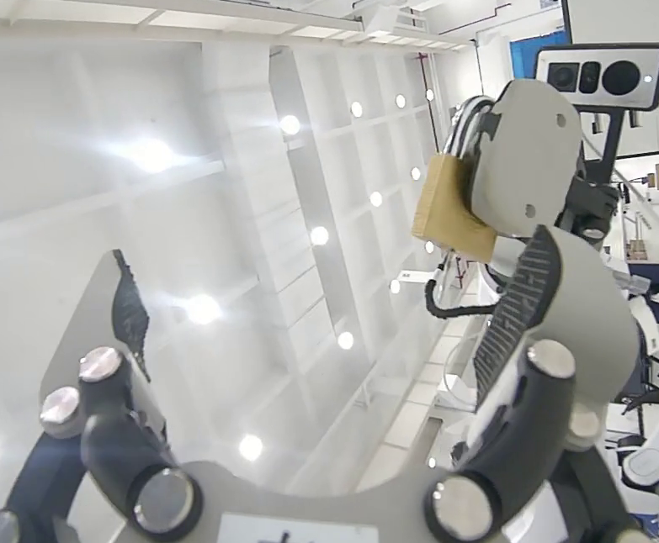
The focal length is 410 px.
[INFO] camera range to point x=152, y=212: 382.1 cm
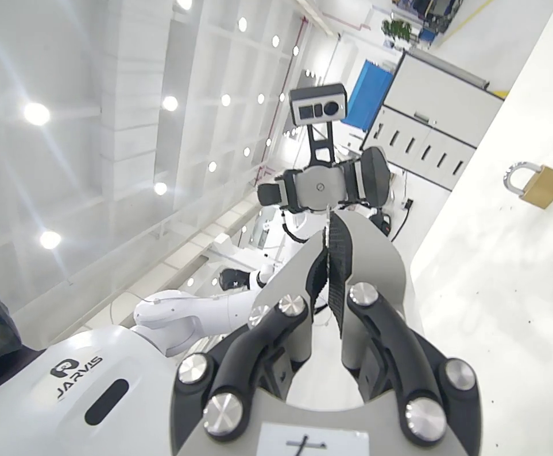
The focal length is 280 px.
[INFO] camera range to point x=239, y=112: 552.2 cm
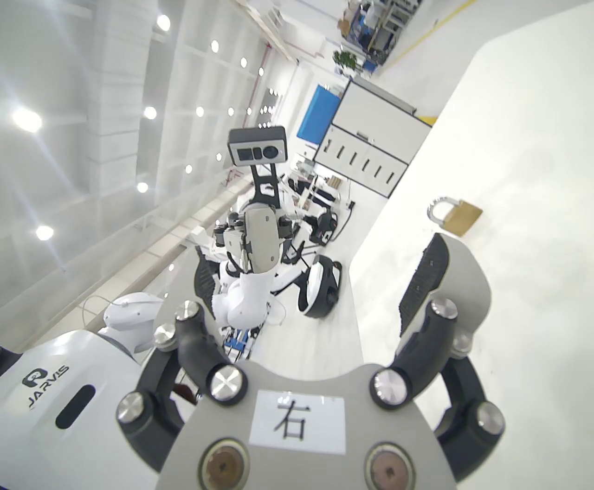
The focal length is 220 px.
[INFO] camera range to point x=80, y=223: 328.5 cm
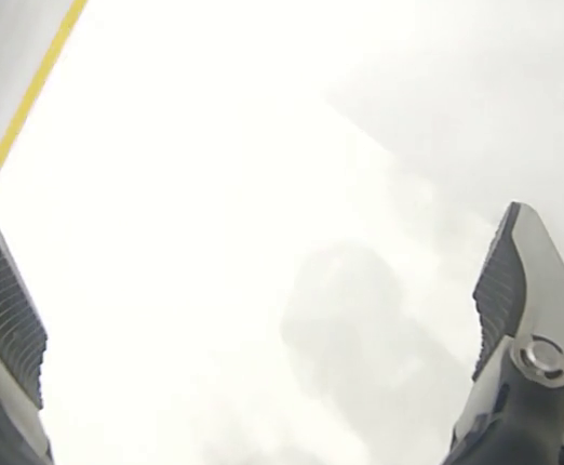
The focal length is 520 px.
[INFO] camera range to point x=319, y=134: 20.7 cm
